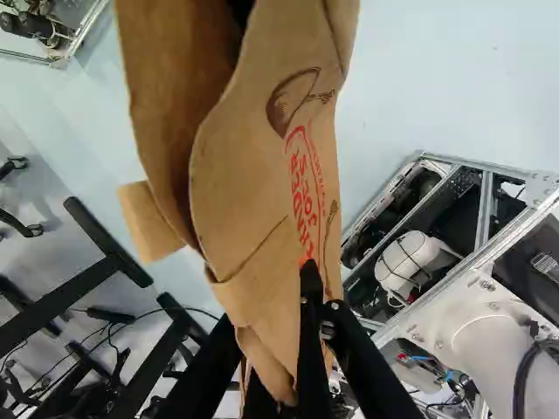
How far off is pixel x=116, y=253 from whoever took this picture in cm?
Estimated at 106.0 centimetres.
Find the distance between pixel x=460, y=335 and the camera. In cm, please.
It's roughly 37.2 centimetres from the lens.
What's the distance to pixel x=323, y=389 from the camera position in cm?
Close to 8.3 centimetres.
